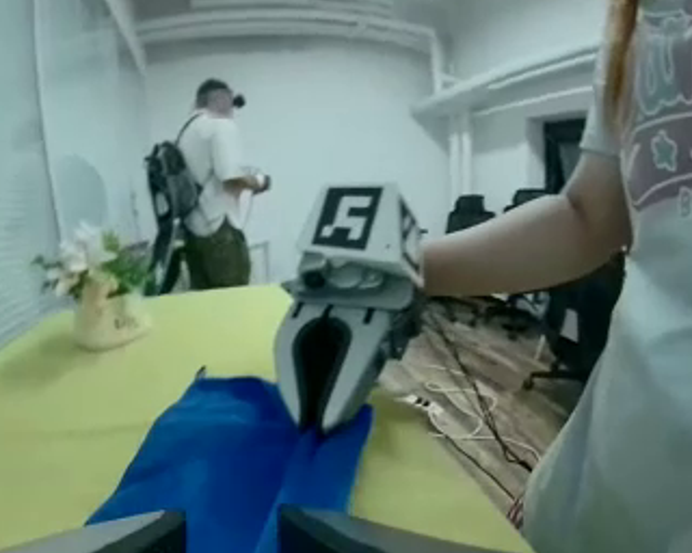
> Tell me how far into the scene point (351, 441) sits, measured from the camera. Answer in millimetres.
212 mm.
> When you look at this picture and think about how far things are from the camera, which would you say is nearer, point (470, 450) or point (217, 409)?
Point (217, 409).
> Estimate depth: point (59, 232). Answer in millimetres.
710 mm.
> Report the point-to-point distance between point (427, 513) and point (59, 232). Answer in millimetres.
1051 mm.
